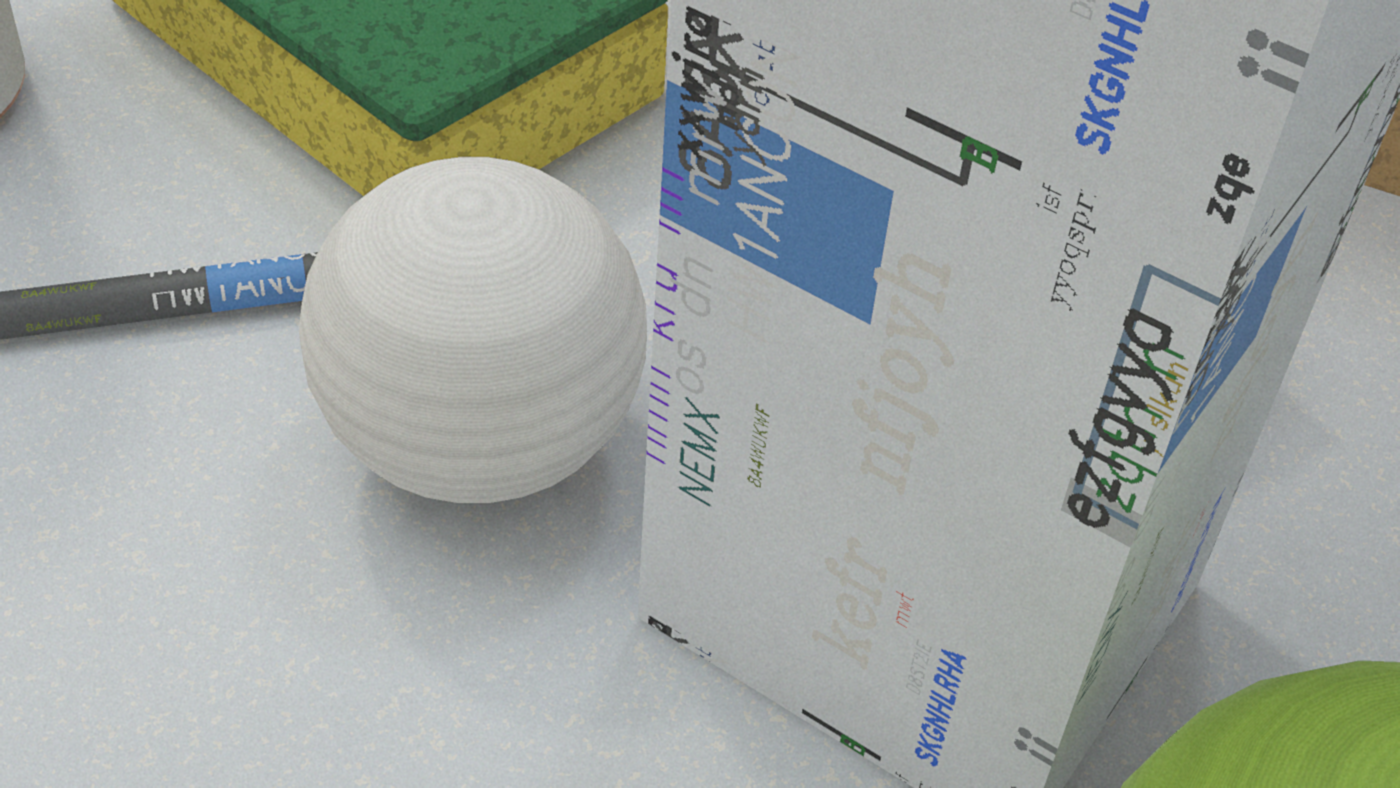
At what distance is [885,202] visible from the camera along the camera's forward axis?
22.1cm

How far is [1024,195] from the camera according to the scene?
208mm

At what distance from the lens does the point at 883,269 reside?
22.8 cm

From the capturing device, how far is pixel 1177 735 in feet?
0.79

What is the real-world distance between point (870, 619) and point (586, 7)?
153 millimetres

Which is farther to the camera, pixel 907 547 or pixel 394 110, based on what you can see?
pixel 394 110

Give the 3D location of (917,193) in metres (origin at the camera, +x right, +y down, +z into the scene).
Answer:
(0.025, -0.023, 0.217)

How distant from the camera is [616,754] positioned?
0.29m

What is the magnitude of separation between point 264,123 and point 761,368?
0.18 meters

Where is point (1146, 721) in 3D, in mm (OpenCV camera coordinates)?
(71, 52, 305)

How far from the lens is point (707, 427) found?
268 millimetres

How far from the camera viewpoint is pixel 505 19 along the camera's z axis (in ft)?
1.21

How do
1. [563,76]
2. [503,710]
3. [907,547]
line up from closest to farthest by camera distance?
[907,547] → [503,710] → [563,76]

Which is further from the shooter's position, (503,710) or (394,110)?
(394,110)

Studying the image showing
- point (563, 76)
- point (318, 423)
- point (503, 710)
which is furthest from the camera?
point (563, 76)

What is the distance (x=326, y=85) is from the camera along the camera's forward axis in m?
0.36

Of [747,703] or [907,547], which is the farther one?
[747,703]

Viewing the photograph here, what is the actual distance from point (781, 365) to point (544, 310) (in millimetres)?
53

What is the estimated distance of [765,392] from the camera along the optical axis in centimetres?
25.6

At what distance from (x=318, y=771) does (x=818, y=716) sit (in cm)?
7.7

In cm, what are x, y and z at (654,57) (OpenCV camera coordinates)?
(-0.9, -6.9, 39.1)

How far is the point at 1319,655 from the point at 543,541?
130 mm

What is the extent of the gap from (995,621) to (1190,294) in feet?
0.23
